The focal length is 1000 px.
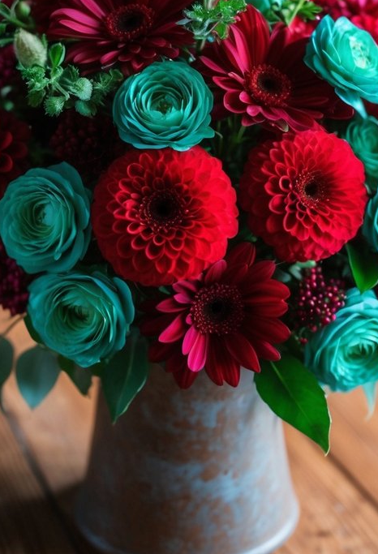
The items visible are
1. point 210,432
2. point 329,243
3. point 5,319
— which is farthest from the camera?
point 5,319

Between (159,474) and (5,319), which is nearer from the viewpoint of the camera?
(159,474)

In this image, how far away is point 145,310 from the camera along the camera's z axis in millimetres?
706

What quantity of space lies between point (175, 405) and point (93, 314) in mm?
144

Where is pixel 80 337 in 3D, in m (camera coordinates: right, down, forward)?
(-0.07, 0.04, 0.69)

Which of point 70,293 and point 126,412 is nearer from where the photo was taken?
point 70,293

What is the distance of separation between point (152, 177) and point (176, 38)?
10cm

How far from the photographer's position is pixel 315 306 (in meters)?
0.72

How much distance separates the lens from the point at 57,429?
107 centimetres

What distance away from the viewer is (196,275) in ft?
2.16

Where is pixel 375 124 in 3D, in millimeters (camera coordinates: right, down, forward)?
(141, -115, 748)

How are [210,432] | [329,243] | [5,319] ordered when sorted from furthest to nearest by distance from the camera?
[5,319], [210,432], [329,243]

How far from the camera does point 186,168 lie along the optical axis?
66cm

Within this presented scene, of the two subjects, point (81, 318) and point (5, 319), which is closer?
point (81, 318)

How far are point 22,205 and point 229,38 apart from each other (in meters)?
0.18

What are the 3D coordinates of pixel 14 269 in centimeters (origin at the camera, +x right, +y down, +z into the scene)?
(-13, -1, 73)

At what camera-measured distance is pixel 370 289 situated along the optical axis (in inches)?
28.3

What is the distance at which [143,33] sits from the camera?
679mm

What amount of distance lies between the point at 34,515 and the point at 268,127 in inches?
17.2

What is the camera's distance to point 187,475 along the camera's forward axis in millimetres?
820

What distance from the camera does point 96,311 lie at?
68 cm

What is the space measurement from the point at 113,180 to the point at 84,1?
0.14m

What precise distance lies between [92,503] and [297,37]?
434 mm
